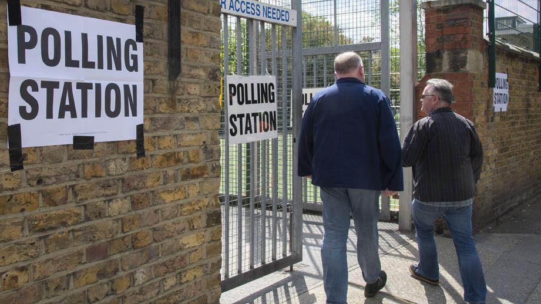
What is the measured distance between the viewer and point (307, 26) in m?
7.35

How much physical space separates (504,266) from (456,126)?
6.29 feet

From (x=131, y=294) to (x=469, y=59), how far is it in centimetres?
481

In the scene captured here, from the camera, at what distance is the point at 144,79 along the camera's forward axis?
115 inches

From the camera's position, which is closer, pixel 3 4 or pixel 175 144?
pixel 3 4

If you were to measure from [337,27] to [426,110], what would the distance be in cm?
308

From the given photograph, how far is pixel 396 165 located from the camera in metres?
3.85

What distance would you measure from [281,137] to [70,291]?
317 centimetres

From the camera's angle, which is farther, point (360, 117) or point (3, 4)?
point (360, 117)

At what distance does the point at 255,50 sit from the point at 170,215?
5.71 ft

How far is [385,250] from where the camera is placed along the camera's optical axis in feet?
18.5

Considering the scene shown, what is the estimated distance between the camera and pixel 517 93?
7880mm

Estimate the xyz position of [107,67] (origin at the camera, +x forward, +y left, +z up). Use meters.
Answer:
(2.71, 0.83, 0.43)

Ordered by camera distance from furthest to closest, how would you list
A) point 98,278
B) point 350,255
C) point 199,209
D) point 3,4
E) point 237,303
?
point 350,255 > point 237,303 > point 199,209 > point 98,278 > point 3,4

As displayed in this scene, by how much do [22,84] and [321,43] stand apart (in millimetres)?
5308

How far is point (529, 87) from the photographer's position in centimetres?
853

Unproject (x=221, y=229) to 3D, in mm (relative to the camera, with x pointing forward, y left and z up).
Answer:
(3516, 325, -509)

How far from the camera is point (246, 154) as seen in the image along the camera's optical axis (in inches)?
175

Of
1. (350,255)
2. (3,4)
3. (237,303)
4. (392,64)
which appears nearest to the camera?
(3,4)

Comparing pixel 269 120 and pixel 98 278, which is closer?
pixel 98 278

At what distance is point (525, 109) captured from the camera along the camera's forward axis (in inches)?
326

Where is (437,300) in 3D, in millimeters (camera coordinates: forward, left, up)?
(4342, -1355, -1210)

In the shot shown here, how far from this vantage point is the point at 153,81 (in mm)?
2972
